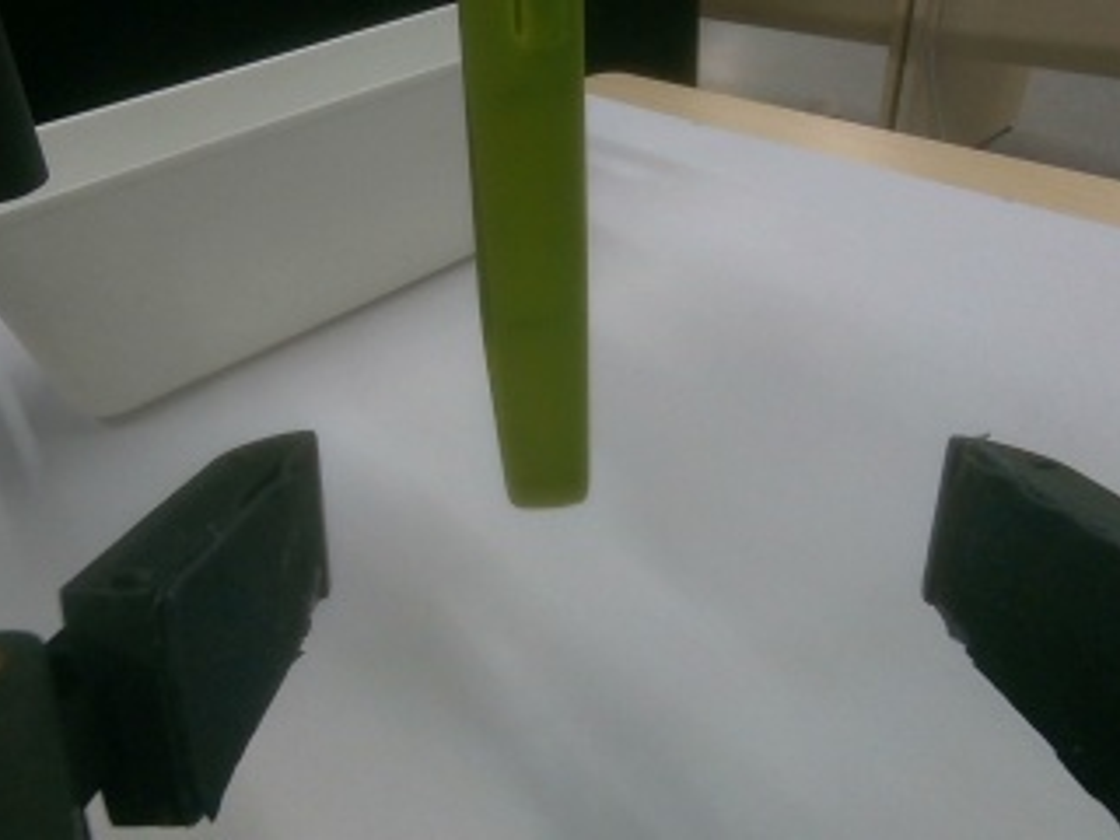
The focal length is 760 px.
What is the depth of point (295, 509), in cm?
8.5
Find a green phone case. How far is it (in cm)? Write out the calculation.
Position in the image: (516, 292)
Endpoints: (478, 254), (586, 252)
Size in the image = √((586 − 478)² + (254 − 252)²) = 108 px
Actual size ≈ 1.5 cm
Depth = focal length × actual size ÷ size in the image = 760 × 1.5 ÷ 108 = 10.6 cm
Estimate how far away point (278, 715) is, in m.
0.205
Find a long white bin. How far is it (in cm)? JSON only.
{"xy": [250, 201], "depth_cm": 29.8}
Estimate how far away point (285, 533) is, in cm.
8.2
